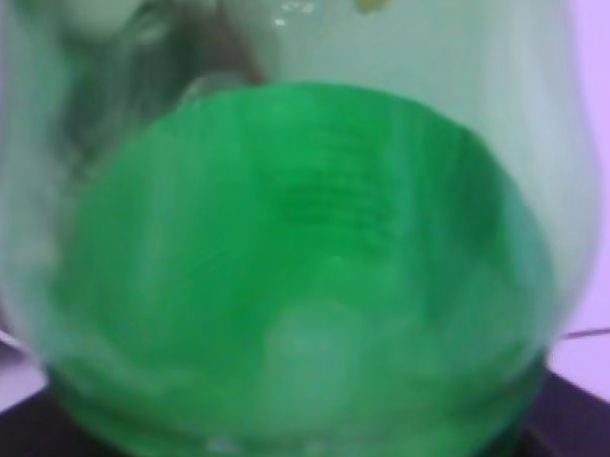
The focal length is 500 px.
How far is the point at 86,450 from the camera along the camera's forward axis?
0.059m

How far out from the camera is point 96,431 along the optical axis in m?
0.064

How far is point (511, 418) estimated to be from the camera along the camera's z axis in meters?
0.066

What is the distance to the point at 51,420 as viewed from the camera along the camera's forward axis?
67 mm

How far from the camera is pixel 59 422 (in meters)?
0.067

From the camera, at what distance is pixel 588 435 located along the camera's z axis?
0.060m

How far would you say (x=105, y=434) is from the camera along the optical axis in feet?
0.208

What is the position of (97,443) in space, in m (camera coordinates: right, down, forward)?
(-0.025, 0.025, 0.061)

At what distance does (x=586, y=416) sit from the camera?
6.5cm

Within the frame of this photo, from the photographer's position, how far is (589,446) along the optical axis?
57 millimetres

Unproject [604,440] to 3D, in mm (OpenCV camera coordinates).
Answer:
(34, 24, 58)

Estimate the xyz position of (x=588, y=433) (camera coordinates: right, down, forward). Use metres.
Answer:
(0.033, 0.024, 0.060)
